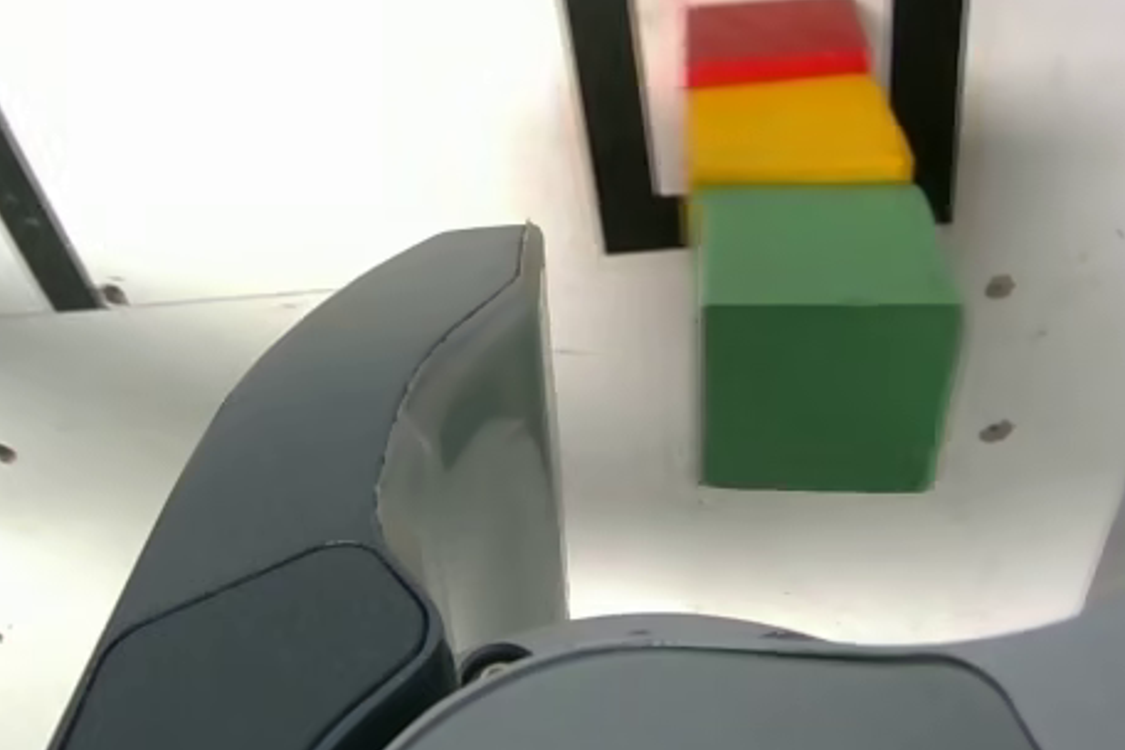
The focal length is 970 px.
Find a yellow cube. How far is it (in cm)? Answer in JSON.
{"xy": [822, 127], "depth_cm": 18.7}
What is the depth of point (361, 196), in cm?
28.4
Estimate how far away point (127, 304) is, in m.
0.32
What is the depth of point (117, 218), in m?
0.30
